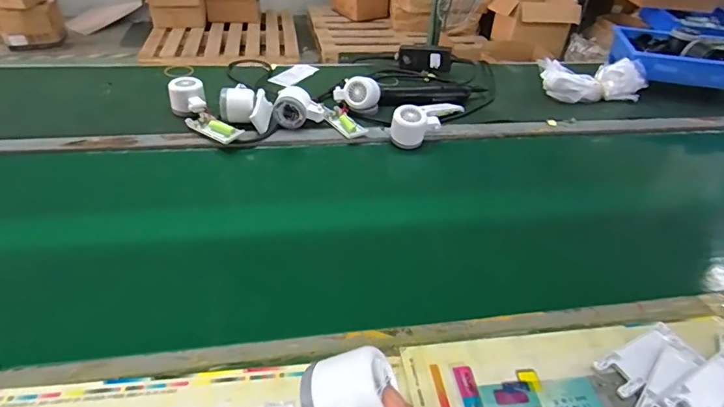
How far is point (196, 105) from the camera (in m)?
0.784
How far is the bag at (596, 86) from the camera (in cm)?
99.2
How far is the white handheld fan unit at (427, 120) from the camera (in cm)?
86.2
